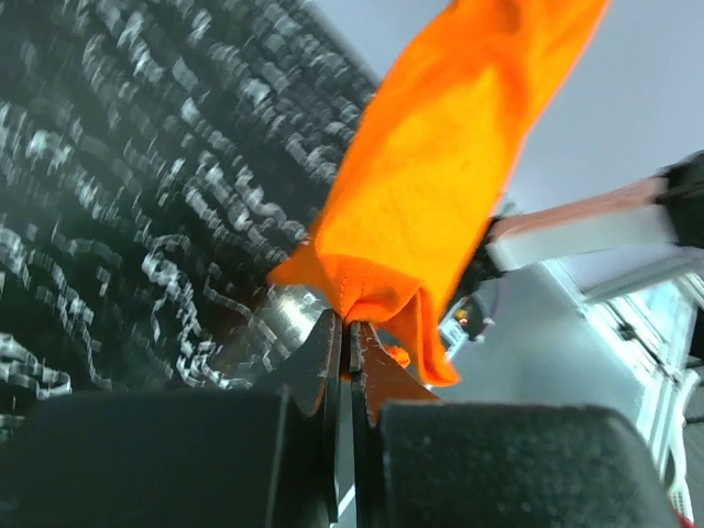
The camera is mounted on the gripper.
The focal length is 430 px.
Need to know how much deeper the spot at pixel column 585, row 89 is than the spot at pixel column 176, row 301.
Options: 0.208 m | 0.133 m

0.208 m

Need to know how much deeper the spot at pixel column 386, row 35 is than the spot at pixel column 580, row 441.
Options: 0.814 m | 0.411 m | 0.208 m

0.814 m

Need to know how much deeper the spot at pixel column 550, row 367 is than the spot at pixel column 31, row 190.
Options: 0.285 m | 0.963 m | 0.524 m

0.285 m

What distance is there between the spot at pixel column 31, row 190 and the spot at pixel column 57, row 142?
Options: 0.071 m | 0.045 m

0.071 m

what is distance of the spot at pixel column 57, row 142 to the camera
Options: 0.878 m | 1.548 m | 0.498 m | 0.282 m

0.498 m

